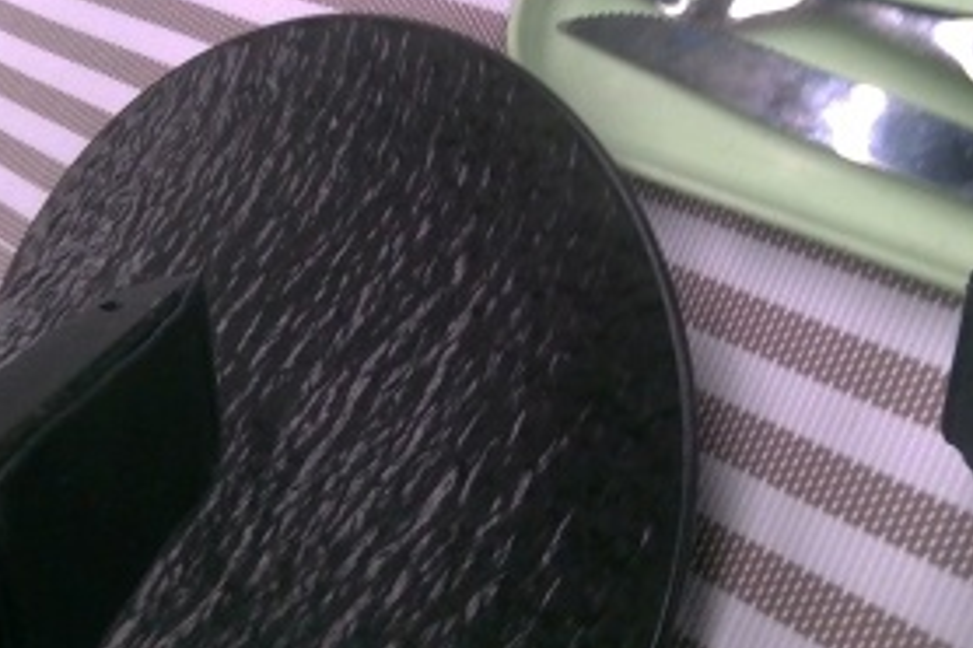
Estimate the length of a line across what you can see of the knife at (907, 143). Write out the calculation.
Real span ≈ 1.4 cm
Opposite edges: (896, 174), (920, 109)
Apparent span = √((920 − 896)² + (174 − 109)²) = 69 px
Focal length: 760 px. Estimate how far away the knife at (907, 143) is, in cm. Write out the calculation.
Depth = focal length × real span / apparent span = 760 × 1.4 / 69 = 15.4 cm
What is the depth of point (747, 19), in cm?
17.0
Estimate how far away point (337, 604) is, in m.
0.17
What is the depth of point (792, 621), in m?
0.14
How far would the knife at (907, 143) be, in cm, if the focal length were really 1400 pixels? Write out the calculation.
Depth = focal length × real span / apparent span = 1400 × 1.4 / 69 = 28.4 cm
